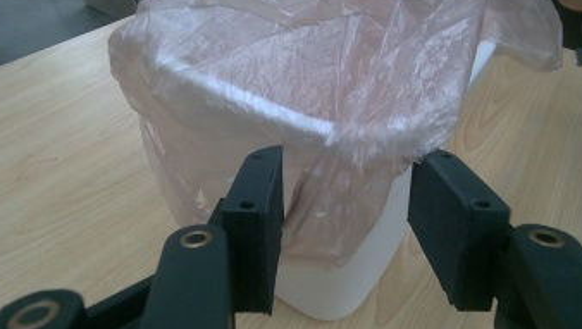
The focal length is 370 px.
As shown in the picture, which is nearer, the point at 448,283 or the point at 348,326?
the point at 448,283

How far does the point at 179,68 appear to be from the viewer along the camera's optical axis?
11.1 cm

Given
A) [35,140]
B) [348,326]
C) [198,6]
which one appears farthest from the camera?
[35,140]

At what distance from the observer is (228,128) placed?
11.3cm

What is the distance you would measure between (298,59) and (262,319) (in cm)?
16.3

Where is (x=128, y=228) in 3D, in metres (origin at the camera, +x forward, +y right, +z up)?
(0.268, -0.113, -0.045)

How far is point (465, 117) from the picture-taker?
0.355 m

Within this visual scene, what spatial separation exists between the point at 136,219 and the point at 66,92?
197 millimetres

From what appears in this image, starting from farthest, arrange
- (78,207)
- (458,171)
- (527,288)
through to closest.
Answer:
(78,207) → (458,171) → (527,288)

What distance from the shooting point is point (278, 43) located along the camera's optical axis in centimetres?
12.4

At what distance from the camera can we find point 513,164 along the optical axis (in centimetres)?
31.2

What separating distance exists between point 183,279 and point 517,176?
0.316 m

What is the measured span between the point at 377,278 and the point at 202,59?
176mm

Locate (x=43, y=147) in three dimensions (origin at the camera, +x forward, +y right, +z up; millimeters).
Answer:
(327, -211, 15)

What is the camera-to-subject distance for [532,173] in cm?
30.4

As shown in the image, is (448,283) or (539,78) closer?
(448,283)

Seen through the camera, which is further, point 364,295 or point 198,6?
point 364,295

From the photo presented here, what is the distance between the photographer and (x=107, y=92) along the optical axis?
1.262 feet

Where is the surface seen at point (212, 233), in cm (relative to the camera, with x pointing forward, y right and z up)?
(7.1, -1.5, -1.3)

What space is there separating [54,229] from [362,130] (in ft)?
0.841

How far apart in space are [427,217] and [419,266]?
170 millimetres

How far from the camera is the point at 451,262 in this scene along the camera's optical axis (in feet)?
0.254

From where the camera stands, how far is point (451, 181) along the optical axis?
80mm
